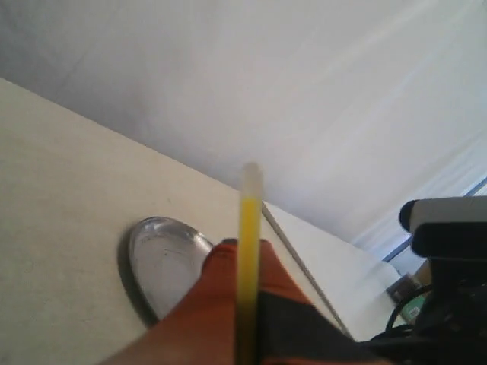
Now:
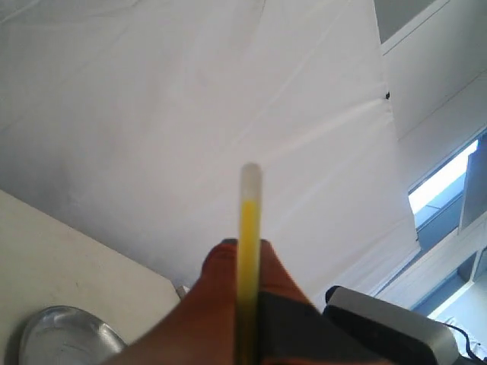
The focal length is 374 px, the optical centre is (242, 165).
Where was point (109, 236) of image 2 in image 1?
[189, 158]
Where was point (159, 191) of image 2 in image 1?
[230, 110]
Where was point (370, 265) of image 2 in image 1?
[457, 173]
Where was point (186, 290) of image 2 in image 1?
[266, 205]
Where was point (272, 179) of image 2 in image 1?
[346, 88]
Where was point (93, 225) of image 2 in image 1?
[173, 148]
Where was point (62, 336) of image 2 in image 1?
[163, 242]
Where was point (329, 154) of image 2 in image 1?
[411, 52]
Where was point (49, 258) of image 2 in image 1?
[141, 177]
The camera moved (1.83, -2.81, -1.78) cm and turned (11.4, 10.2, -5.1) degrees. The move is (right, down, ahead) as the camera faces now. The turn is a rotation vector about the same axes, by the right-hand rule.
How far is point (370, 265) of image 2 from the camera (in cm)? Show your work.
Same point in image 1: (457, 173)
Lens distortion: small
Corrected for the turn = (457, 173) rotated by (-11.4, -10.2, 5.1) degrees = (376, 261)
Disparity in x = 376 − 370 = 6 px, too small to triangulate
Estimated depth ≈ 227.5 cm
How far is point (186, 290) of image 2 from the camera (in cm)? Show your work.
Same point in image 1: (266, 205)
Lens distortion: small
Corrected for the turn = (266, 205) rotated by (-11.4, -10.2, 5.1) degrees = (191, 283)
Disparity in y = 283 − 290 = -7 px, too small to triangulate
Estimated depth ≈ 116.7 cm
